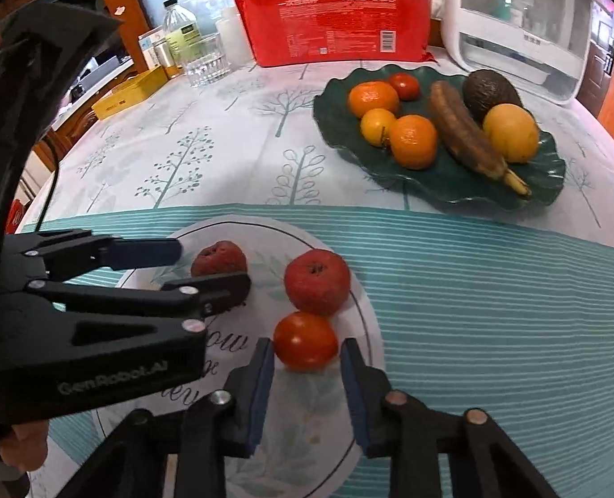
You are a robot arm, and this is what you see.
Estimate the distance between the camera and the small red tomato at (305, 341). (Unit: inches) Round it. About 4 inches.
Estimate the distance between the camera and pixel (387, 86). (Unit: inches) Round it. About 8 inches.
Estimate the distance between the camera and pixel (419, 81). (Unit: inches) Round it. About 10 inches.
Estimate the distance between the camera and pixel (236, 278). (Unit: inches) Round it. About 5 inches.
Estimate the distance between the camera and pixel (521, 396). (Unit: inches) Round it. About 4 inches.
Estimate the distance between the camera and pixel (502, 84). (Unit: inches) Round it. About 7 inches.
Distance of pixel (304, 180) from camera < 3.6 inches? No.
